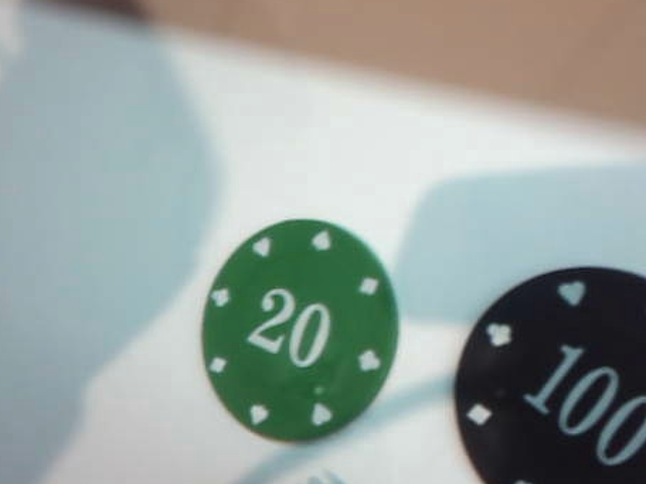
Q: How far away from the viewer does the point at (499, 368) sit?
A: 9.6 cm.
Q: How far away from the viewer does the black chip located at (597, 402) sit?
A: 8.9 cm.
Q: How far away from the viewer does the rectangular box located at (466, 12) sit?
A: 11.0 cm.
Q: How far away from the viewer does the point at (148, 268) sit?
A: 13.2 cm.
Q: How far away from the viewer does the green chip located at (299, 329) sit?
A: 11.4 cm.
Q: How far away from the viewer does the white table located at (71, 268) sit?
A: 14.2 cm.
